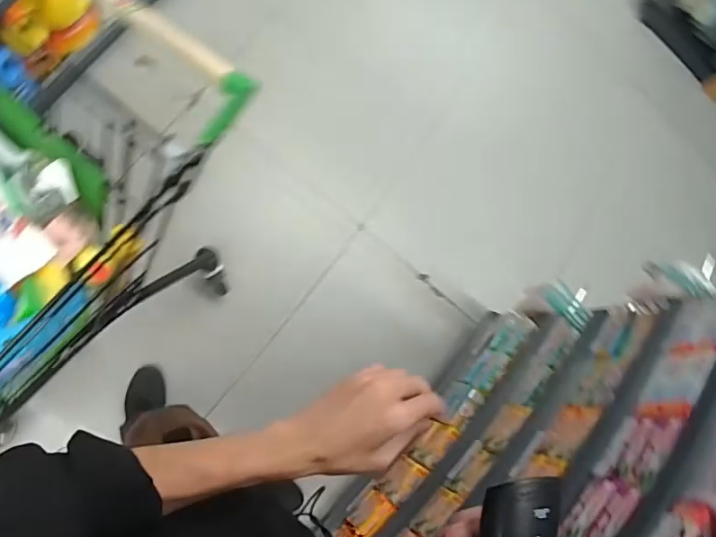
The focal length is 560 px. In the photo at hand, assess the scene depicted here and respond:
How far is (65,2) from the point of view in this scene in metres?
1.172

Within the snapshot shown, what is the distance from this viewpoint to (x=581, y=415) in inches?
37.02

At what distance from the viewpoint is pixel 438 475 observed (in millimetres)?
1176

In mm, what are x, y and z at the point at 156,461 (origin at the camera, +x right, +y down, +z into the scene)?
(-145, 151, 385)

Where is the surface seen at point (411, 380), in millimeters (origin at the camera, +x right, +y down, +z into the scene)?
(50, 97, 482)

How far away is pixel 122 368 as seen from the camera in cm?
139.5

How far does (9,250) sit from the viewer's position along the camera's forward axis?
693 millimetres

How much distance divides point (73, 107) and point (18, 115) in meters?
0.676

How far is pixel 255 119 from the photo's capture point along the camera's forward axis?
170.3 cm

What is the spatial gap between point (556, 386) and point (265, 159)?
108.6 cm

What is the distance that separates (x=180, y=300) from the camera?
56.44 inches

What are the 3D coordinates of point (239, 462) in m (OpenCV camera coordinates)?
(-0.084, 0.151, 0.405)

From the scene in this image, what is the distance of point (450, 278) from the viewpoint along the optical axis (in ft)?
5.187

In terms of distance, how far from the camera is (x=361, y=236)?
1594 millimetres
